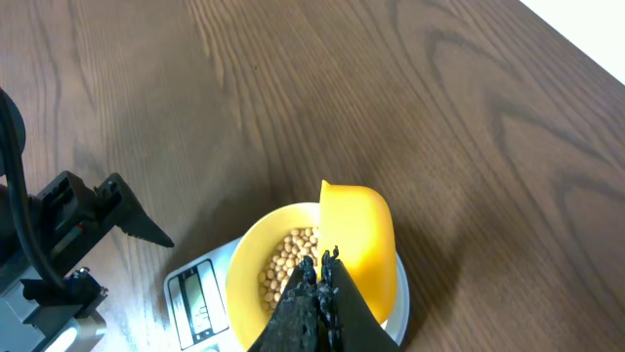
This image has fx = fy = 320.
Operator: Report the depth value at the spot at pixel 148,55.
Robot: ~46.7 centimetres
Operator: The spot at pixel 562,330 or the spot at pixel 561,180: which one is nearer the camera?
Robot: the spot at pixel 562,330
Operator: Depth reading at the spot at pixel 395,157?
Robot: ~32.6 centimetres
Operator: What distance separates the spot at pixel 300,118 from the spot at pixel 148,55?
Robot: ~27.2 centimetres
